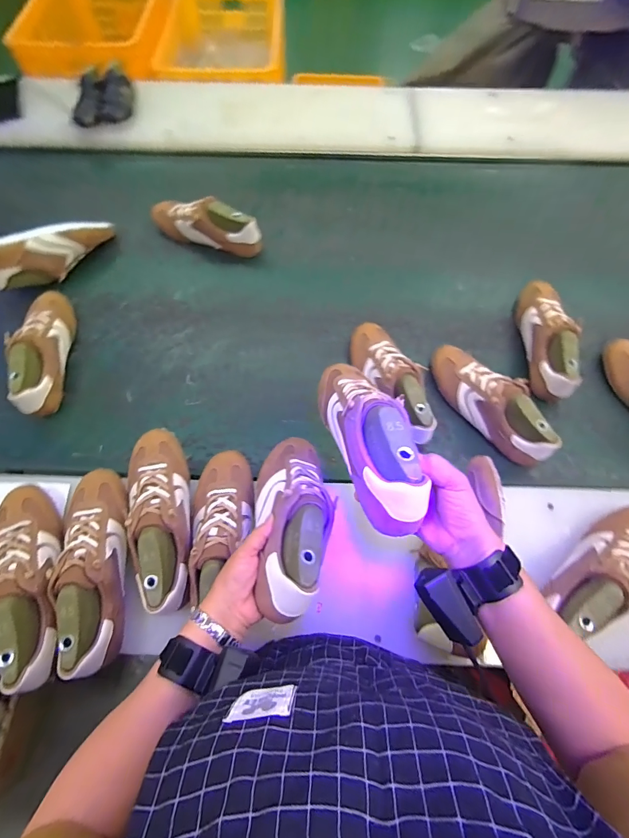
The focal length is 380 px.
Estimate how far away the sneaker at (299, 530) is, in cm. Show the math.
Opposite edges: (293, 438), (293, 621)
Real span across the line of sight ≈ 23.1 cm
Span in the image = 621 − 438 = 183 px
Depth = focal length × real span / span in the image = 380 × 23.1 / 183 = 48.0 cm
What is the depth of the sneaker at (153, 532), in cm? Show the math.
Opposite edges: (158, 428), (157, 614)
Real span across the line of sight ≈ 25.9 cm
Span in the image = √((158 − 157)² + (614 − 428)²) = 186 px
Depth = focal length × real span / span in the image = 380 × 25.9 / 186 = 52.9 cm
